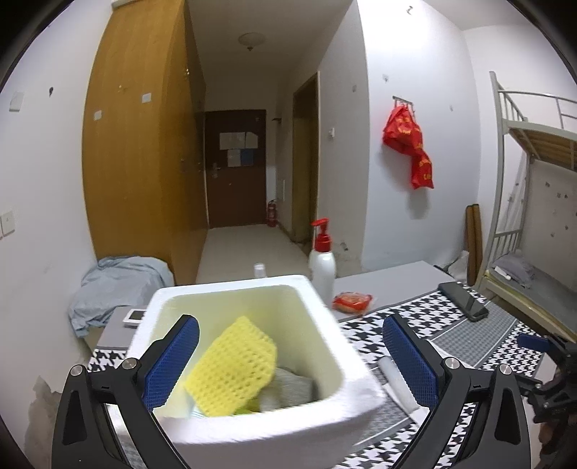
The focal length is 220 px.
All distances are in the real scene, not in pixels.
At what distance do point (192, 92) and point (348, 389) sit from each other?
2.690 m

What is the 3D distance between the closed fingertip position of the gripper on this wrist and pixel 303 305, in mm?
78

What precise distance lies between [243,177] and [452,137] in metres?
3.154

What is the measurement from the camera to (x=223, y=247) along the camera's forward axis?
2.895m

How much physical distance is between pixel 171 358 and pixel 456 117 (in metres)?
2.376

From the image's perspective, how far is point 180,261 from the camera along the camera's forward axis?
4.912ft

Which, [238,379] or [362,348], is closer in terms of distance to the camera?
[238,379]

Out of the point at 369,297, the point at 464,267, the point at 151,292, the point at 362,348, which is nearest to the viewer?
the point at 362,348

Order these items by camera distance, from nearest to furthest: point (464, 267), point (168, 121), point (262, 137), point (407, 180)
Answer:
point (168, 121), point (407, 180), point (464, 267), point (262, 137)

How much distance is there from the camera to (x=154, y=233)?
1.169 meters

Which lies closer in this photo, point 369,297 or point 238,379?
point 238,379

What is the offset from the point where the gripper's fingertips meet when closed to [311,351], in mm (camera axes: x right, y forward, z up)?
(19, 52, -54)

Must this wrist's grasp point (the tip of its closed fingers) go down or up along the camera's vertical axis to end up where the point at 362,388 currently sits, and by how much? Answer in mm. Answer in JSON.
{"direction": "down", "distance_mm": 49}

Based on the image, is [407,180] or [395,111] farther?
[407,180]

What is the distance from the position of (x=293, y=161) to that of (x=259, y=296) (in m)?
2.712

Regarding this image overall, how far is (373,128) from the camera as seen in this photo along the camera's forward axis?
47.09 inches

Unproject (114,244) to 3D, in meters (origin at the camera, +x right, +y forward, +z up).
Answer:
(-1.138, 1.102, 0.043)

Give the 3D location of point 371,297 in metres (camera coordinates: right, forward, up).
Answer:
(0.176, 0.451, -0.100)

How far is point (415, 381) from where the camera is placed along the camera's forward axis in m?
0.069

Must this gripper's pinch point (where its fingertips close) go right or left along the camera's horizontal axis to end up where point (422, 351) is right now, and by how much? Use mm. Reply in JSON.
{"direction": "right", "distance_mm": 54}

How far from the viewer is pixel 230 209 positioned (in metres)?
3.727

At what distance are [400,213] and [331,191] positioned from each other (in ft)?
2.034

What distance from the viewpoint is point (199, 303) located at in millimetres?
219

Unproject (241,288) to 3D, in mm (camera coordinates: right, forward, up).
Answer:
(-51, 229, -40)

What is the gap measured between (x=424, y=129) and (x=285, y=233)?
2.482 meters

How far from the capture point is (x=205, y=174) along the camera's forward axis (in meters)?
3.392

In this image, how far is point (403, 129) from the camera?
112.4 cm
